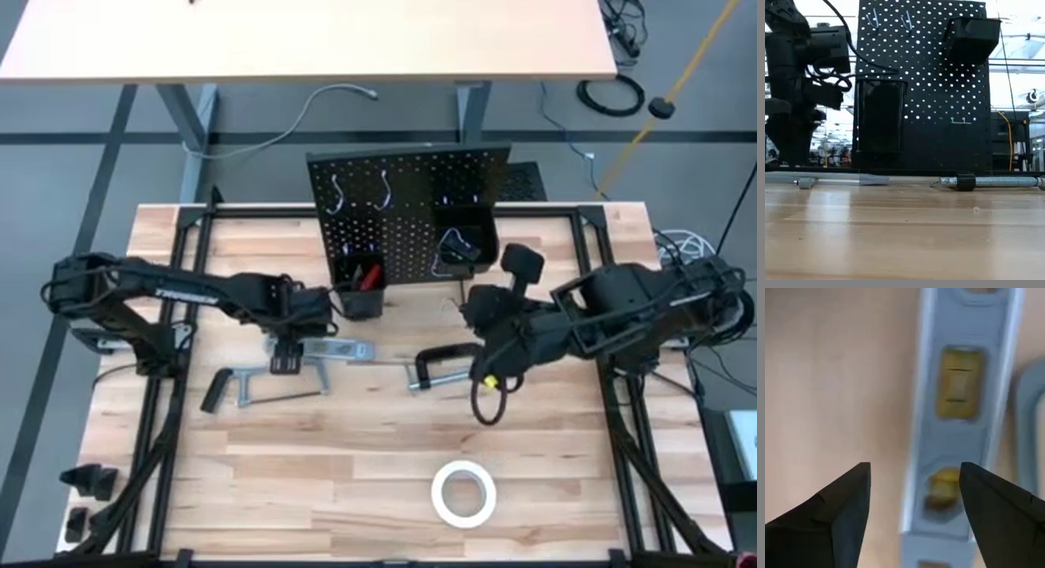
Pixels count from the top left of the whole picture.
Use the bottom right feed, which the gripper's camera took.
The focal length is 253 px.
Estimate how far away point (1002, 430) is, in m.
0.127
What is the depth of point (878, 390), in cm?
13.0
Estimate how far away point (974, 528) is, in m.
0.100
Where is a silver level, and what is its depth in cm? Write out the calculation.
Position in the image: (958, 405)
Opposite edges: (913, 423), (999, 431)
Span in the image = √((999 − 913)² + (431 − 423)²) = 86 px
Physical span ≈ 4.1 cm
Depth = focal length × physical span ÷ span in the image = 253 × 4.1 ÷ 86 = 12.1 cm
